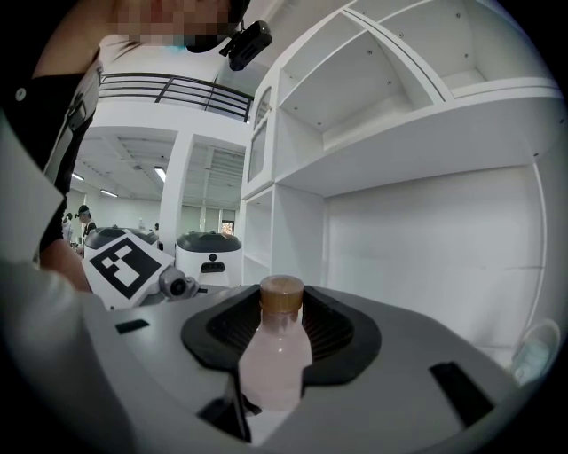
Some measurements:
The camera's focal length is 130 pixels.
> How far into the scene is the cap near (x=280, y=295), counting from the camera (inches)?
Around 3 in.
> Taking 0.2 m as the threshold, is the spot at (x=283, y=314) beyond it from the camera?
No.
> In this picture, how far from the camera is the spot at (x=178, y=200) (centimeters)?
Around 135 cm.
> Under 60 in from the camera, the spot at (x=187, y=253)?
Yes.
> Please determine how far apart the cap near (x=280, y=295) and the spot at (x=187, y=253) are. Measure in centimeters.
Around 97 cm.
